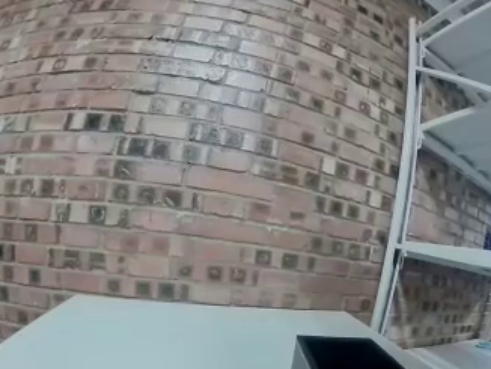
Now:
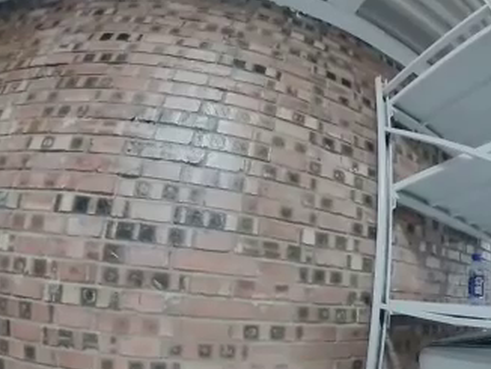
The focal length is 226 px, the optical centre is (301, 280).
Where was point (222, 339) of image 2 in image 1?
[233, 262]
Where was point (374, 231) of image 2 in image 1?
[396, 169]
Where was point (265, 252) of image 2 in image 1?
[283, 176]
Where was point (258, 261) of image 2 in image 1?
[275, 185]
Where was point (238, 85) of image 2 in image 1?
[263, 8]
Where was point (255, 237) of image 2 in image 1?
[273, 159]
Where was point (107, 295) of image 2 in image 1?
[117, 213]
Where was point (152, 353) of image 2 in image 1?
[161, 273]
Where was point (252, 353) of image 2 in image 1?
[262, 279]
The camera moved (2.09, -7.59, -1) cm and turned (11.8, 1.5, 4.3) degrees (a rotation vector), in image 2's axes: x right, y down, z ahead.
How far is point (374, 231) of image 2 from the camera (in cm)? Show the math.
Same point in image 1: (396, 169)
Lens distortion: too large to triangulate
Depth by eye: about 83.0 cm
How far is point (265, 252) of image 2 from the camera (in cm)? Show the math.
Same point in image 1: (283, 176)
Lens distortion: too large to triangulate
Depth by eye: about 66.2 cm
